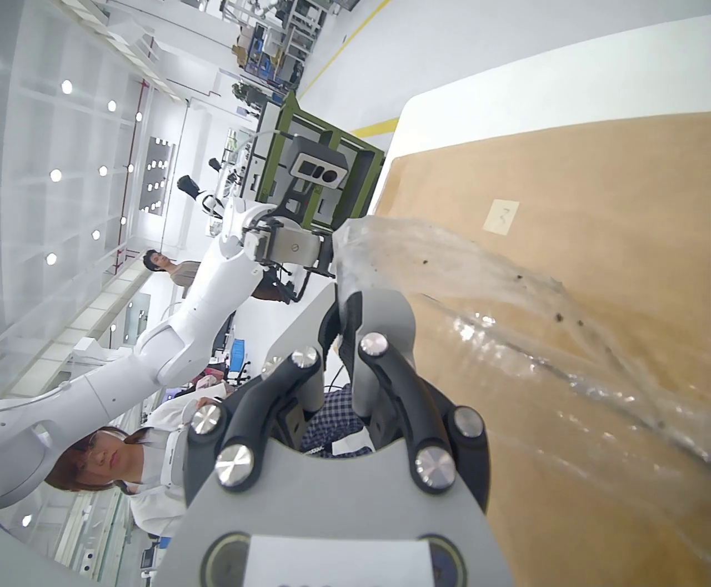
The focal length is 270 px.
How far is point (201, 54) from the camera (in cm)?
464.9
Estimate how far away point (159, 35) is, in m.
4.369
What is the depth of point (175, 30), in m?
4.406
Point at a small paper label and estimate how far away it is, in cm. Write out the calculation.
Position in the image: (502, 213)
Edges: (494, 232), (507, 200)
Size in pixels = √((507 − 494)² + (232 − 200)²) = 35 px
Actual size ≈ 2.1 cm
Distance = focal length × actual size / size in pixels = 270 × 2.1 / 35 = 16.2 cm
